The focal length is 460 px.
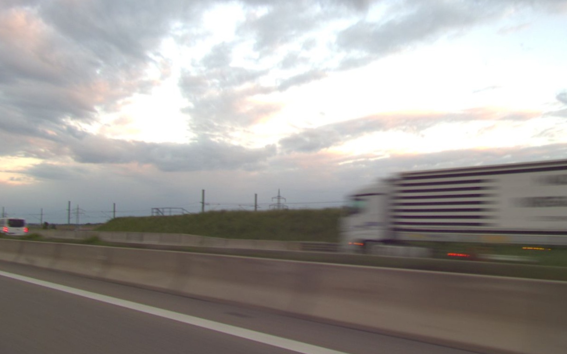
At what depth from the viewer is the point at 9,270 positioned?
15120 millimetres

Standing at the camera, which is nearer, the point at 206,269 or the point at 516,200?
the point at 206,269

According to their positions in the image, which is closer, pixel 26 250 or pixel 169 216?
pixel 26 250

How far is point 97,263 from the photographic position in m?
12.3

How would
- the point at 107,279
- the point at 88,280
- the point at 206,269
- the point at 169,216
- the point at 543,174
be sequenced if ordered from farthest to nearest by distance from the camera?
the point at 169,216, the point at 543,174, the point at 88,280, the point at 107,279, the point at 206,269

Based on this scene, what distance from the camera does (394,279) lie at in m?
5.86

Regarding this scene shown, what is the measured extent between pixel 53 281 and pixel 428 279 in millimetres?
10240

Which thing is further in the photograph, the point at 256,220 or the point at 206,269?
the point at 256,220

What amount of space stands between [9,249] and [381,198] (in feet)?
48.8

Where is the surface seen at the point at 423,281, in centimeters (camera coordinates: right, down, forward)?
(175, 126, 559)

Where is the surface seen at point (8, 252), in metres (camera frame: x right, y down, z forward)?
(-10.28, 2.78, 18.04)

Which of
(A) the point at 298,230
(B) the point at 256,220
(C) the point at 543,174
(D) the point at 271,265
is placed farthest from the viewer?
(B) the point at 256,220

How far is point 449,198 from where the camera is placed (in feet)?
59.1

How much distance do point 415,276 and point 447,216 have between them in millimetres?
13336

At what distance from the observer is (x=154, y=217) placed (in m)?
63.9

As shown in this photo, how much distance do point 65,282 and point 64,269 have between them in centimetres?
204

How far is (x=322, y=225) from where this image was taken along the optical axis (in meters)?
37.6

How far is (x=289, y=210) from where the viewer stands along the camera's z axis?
4767 centimetres

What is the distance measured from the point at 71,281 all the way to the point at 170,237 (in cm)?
3276

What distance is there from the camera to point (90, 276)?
12269 mm

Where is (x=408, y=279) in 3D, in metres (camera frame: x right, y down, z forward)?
(1.59, 1.27, 5.75)

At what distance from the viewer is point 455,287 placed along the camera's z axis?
17.4ft

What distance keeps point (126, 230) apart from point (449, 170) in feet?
166
